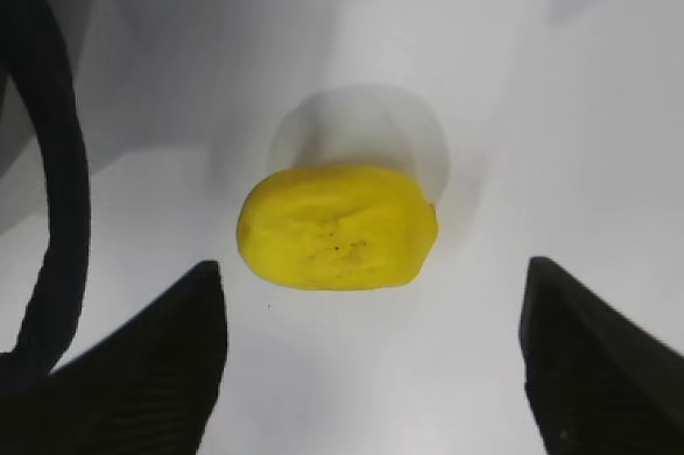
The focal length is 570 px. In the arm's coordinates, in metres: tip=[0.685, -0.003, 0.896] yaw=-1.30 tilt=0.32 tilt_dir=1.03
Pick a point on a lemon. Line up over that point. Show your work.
Lemon: pixel (338, 226)
Going straight down, the gripper lands at: (413, 215)
Offset right in the image ~ -0.022 m
Offset up in the image ~ -0.002 m
Image right, in the arm's axes = (cos(yaw), sin(yaw)) = (cos(-1.30), sin(-1.30)) = (0.267, -0.964)
Image up, in the arm's axes = (-sin(yaw), cos(yaw)) = (0.964, 0.267)
Move = offset right * image right + offset up * image up = -0.022 * (0.267, -0.964) + (-0.002) * (0.964, 0.267) = (-0.008, 0.021) m
Goal = tip + move = (0.685, -0.003) + (-0.008, 0.021) = (0.677, 0.018) m
Distance to move = sqrt((-0.008)**2 + 0.021**2) = 0.022 m
Already lined up (within 0.02 m)? 0.022 >= 0.02, so no
